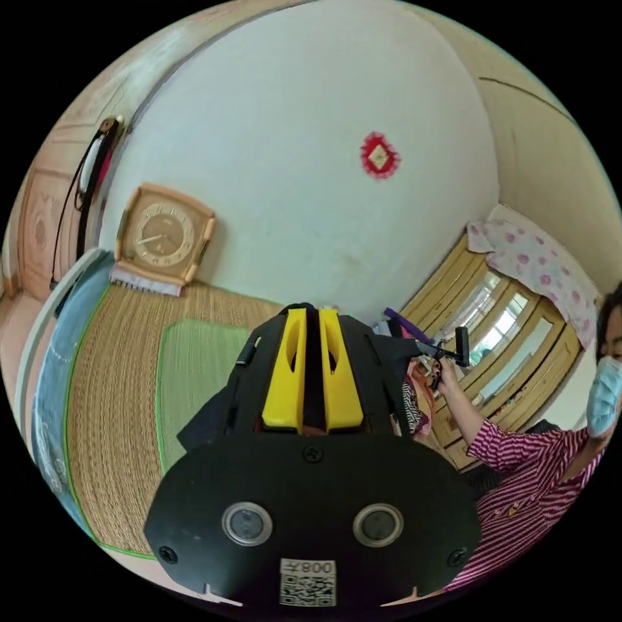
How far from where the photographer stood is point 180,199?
0.617 m

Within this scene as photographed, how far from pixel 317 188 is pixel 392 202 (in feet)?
2.336

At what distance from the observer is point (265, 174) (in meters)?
0.816

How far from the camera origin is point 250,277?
1.244 metres

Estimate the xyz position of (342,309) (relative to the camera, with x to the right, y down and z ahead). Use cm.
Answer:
(30.0, -9.3, 191.2)

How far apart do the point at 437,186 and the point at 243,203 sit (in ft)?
6.012

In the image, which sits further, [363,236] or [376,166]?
[363,236]

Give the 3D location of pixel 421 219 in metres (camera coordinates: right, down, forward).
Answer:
(1.109, -1.011, 1.532)

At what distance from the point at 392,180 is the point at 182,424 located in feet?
6.387

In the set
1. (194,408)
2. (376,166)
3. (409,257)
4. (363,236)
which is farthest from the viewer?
(409,257)

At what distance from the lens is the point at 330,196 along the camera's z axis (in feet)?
3.486

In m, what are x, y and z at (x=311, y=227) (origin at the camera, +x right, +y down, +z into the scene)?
(-0.019, -0.624, 1.173)

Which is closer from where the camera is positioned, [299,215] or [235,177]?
[235,177]

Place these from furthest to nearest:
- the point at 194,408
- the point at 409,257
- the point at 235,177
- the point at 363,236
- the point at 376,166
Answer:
1. the point at 409,257
2. the point at 363,236
3. the point at 376,166
4. the point at 235,177
5. the point at 194,408

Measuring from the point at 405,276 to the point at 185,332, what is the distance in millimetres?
2270

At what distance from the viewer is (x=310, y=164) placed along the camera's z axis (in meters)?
0.867

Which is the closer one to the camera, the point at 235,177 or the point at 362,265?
the point at 235,177

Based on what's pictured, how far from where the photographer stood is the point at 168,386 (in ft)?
1.825

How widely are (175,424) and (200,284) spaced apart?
912 millimetres

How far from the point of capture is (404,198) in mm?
1282

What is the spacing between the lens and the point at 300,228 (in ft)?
3.758

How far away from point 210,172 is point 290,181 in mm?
464

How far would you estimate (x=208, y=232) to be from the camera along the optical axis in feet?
2.740
